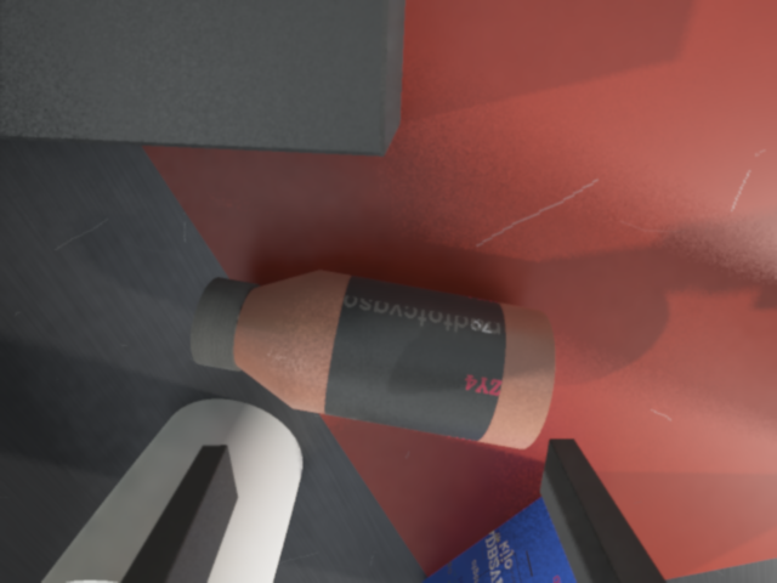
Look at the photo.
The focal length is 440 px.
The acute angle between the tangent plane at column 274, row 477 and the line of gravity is 2°.
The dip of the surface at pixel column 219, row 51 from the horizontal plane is 0°.
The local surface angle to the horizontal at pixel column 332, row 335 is 37°.
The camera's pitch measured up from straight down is 26°.
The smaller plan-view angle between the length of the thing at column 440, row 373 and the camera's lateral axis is 10°.
